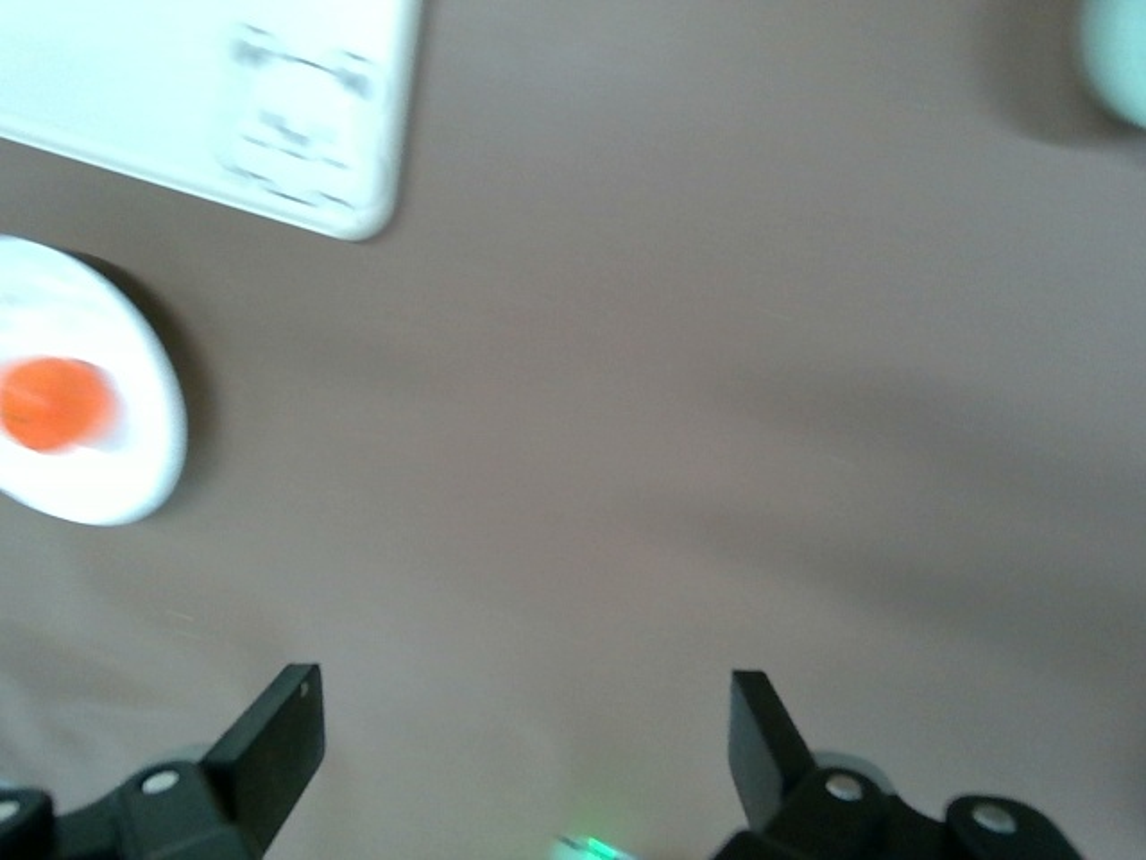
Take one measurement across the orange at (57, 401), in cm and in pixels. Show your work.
Physical size ≈ 6.8 cm
Endpoints: (57, 359), (57, 450)
Size in the image = 450 - 359 = 91 px
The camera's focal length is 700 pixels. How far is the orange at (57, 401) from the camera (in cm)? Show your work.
Depth = focal length * physical size / size in the image = 700 * 6.8 / 91 = 52.3 cm
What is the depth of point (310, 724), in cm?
14.5
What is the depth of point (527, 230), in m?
0.45
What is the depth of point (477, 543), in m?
0.54
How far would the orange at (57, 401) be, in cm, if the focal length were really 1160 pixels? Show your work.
Depth = focal length * physical size / size in the image = 1160 * 6.8 / 91 = 86.7 cm
